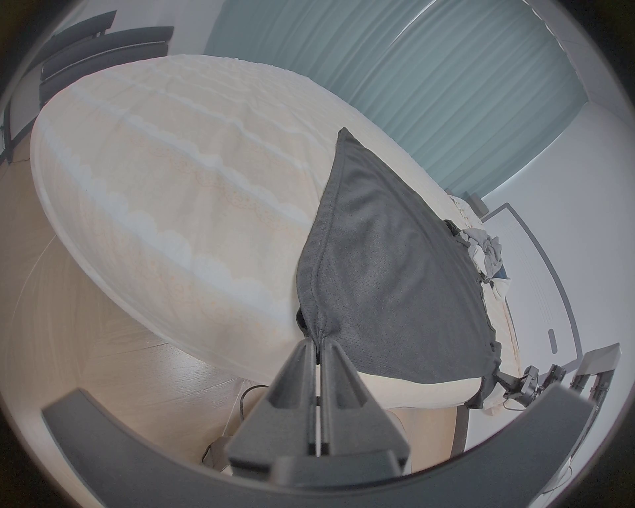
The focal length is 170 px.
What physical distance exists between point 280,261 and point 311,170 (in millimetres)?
130

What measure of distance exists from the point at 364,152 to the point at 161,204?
0.345m

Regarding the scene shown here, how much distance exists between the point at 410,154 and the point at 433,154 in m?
0.217

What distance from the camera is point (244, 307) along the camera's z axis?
94 millimetres

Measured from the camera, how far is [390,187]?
0.948 ft

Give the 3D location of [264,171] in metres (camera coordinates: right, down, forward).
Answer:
(-0.049, -0.079, 0.150)

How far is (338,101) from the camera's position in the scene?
75.7 cm

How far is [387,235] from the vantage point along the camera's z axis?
0.659 feet

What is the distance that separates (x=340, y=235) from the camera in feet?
0.503

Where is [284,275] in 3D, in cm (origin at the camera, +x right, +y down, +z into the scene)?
(-2.1, 1.4, 11.3)

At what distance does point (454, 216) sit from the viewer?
0.784 meters

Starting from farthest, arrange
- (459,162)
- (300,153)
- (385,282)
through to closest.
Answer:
(459,162), (300,153), (385,282)

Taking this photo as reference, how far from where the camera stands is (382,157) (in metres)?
0.441

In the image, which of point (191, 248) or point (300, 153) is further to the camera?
point (300, 153)

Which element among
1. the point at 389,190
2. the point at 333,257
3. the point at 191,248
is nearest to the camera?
the point at 191,248

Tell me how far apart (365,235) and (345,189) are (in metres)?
0.066

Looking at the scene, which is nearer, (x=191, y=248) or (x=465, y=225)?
(x=191, y=248)

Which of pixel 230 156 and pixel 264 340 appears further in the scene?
pixel 230 156

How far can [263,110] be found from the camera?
0.216 m

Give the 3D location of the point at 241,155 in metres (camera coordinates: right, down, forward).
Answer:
(-0.072, -0.096, 0.144)

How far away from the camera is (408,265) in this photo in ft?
0.654

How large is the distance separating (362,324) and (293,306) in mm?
58

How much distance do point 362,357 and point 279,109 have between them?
1.223 feet
